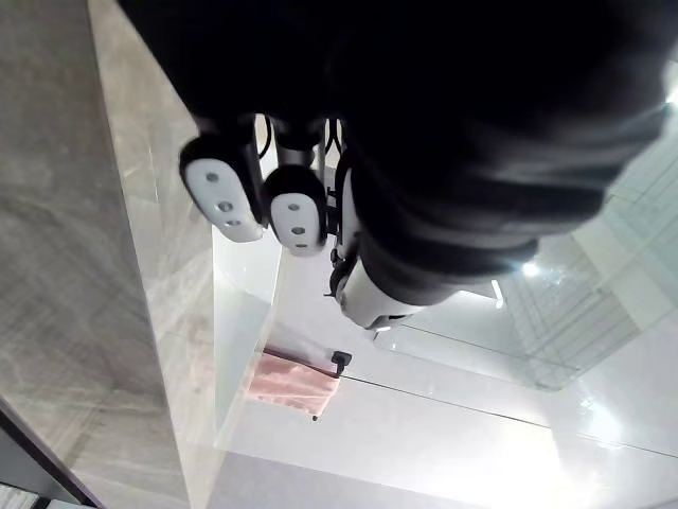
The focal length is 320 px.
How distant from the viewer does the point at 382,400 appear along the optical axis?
1.061 metres

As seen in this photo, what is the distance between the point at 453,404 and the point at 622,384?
475 mm

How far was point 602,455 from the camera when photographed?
115.7 centimetres

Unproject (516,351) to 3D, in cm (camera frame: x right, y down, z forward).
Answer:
(46.0, 23.7, 89.5)

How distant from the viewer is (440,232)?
0.200 feet

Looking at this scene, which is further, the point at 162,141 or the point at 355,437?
the point at 355,437

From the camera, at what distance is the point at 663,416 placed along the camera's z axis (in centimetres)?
100.4

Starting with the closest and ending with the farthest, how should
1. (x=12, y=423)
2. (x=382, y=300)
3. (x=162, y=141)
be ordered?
1. (x=382, y=300)
2. (x=162, y=141)
3. (x=12, y=423)

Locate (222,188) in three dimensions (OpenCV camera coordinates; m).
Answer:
(-0.037, -0.023, 0.093)

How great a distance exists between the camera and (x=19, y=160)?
107 millimetres

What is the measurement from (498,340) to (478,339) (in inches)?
2.09

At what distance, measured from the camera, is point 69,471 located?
0.356m

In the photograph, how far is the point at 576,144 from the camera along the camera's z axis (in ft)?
0.146

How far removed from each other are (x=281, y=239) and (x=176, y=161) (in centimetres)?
5.9

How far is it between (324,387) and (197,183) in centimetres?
99.9

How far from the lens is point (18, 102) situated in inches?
3.71

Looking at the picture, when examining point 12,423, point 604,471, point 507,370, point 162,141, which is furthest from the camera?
point 604,471

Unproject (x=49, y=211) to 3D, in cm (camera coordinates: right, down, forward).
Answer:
(-11.4, -2.1, 12.0)

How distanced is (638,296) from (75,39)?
3.303 feet

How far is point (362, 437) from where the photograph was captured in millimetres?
1246

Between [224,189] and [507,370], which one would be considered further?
[507,370]

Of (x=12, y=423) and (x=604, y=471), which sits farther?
(x=604, y=471)

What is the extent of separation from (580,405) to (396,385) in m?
0.572
